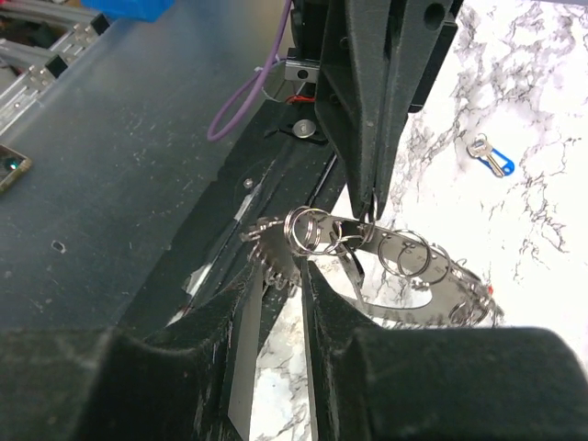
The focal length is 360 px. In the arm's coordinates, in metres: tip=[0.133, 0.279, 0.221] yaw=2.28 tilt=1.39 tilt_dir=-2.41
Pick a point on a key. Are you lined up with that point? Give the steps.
Key: at (480, 149)
Spot straight below the gripper: (319, 355)
Gap right in the image: about 0.193 m
Gap up in the image: about 0.216 m
Image right, in the arm's axes = (cos(yaw), sin(yaw)) = (cos(2.28), sin(2.28)) = (-0.651, 0.759)
Image up, in the arm's axes = (-sin(yaw), cos(yaw)) = (-0.759, -0.651)
Move = gap right * image right + gap up * image up = 0.193 * (-0.651, 0.759) + 0.216 * (-0.759, -0.651) = (-0.290, 0.006) m
Target = tip + move = (0.133, 0.279) + (-0.290, 0.006) = (-0.157, 0.285) m
Length of the move = sqrt((-0.290)^2 + 0.006^2) = 0.290 m
Lined up (within 0.02 m)? 0.290 >= 0.02, so no
